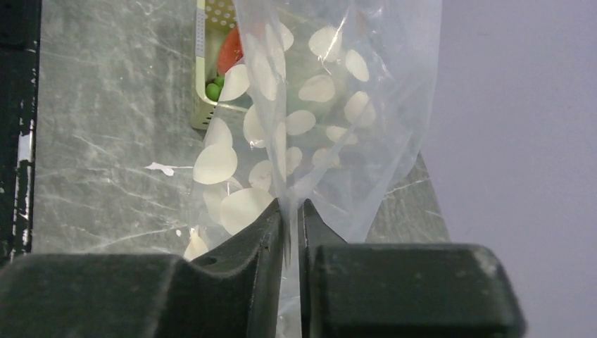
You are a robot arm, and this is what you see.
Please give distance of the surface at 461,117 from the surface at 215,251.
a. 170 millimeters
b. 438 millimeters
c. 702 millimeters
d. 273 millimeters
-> c
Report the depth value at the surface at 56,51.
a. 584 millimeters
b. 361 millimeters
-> b
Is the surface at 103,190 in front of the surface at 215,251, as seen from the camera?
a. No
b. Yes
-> a
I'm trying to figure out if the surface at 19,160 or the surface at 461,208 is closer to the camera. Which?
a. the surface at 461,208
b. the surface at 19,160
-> b
